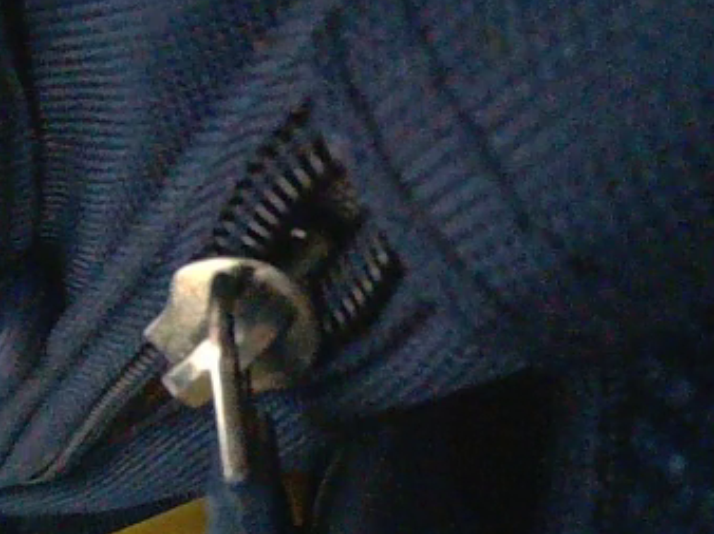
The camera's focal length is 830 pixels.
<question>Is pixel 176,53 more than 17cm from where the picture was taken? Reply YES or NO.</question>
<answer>NO</answer>
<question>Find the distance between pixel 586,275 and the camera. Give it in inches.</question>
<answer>2.8in</answer>
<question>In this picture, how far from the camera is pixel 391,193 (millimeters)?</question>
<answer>76mm</answer>
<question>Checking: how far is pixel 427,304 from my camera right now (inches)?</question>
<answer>3.2in</answer>
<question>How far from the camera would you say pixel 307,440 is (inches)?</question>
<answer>3.7in</answer>
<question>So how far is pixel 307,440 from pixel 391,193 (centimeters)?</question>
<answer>3.2cm</answer>
